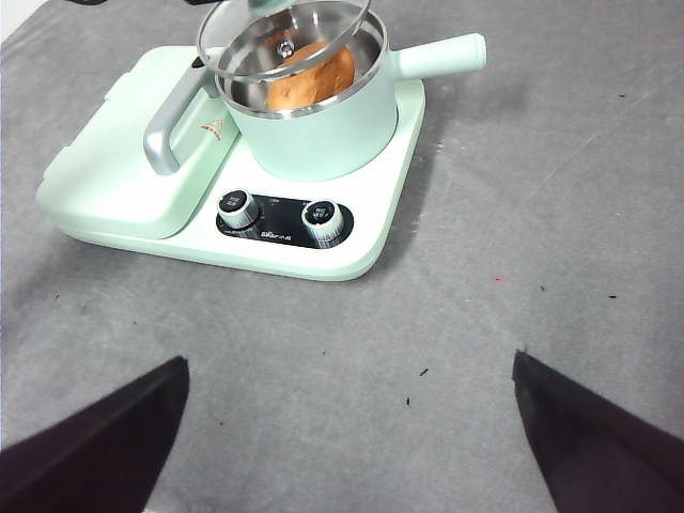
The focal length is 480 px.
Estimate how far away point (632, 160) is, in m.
0.461
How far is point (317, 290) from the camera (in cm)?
45.3
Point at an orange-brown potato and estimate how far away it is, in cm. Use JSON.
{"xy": [331, 75], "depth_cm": 41.9}
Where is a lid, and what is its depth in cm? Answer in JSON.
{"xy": [248, 37], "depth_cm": 44.0}
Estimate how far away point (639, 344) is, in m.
0.368
